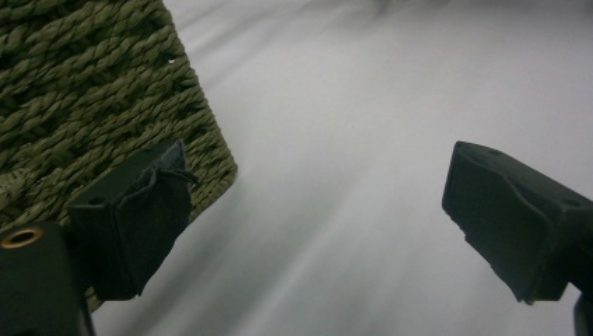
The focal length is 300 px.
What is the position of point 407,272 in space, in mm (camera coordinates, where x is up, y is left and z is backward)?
(-45, -48, -130)

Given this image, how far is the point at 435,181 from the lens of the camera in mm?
157

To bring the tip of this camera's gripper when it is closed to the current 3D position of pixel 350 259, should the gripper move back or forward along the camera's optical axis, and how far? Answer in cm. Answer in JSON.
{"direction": "forward", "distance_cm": 2.5}

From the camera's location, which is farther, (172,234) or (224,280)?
(224,280)

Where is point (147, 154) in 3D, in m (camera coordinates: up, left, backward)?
(0.004, 0.042, -0.086)

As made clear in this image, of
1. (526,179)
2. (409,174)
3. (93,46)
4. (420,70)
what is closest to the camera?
(526,179)

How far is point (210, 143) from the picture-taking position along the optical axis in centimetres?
14.6

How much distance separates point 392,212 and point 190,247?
10.1 centimetres

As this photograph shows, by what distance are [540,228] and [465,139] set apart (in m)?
0.12

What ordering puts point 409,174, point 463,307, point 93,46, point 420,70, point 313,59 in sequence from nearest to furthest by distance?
point 93,46
point 463,307
point 409,174
point 420,70
point 313,59

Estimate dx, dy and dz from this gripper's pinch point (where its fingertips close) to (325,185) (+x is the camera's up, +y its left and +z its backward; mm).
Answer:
(-7, -6, -53)

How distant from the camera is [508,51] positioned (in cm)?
22.3

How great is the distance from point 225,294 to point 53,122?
0.301 ft

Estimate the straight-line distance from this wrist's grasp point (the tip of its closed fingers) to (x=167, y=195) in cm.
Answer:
5.4

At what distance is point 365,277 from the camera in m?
0.13

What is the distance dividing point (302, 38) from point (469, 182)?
0.741 feet

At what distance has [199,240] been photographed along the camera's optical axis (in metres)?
0.15

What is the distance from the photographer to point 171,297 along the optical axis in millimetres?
135

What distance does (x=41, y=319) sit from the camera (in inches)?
1.78

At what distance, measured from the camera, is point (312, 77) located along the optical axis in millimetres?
230

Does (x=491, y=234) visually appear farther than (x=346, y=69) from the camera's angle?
No

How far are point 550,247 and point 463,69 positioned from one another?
0.612 feet

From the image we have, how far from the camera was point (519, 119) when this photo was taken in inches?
7.02

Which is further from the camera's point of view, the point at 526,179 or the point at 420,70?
the point at 420,70

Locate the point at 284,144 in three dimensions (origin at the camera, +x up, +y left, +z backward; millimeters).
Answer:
(14, 7, -188)

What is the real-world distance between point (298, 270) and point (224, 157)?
68mm

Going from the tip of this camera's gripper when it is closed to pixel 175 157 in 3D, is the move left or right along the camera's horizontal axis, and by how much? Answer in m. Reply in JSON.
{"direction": "left", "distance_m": 0.046}
